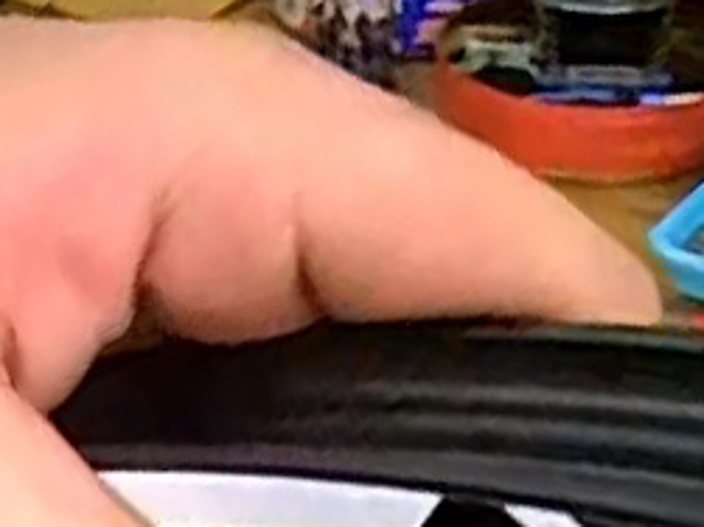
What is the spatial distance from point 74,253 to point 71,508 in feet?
0.082

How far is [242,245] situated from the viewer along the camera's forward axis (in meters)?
0.157

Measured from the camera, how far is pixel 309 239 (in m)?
0.154

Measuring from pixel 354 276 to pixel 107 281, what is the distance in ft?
0.082

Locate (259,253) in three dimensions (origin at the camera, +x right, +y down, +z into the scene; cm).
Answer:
(-0.9, -0.1, 15.7)

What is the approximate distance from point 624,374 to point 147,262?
0.156ft

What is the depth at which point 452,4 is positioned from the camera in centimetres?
163.2

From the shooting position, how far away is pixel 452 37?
1.635 metres

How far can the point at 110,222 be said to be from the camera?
15.7 cm

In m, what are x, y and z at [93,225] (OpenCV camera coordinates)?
(-0.025, -0.004, 0.157)

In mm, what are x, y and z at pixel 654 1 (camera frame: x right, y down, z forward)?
(289, -251, 1546)

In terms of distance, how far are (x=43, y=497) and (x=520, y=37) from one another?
1.521 meters

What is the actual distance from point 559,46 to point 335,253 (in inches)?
57.43

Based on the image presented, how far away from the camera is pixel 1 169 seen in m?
0.155

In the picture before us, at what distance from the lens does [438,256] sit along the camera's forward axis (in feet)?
0.505

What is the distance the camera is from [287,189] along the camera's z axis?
0.154 meters

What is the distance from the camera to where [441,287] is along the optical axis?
0.509 feet
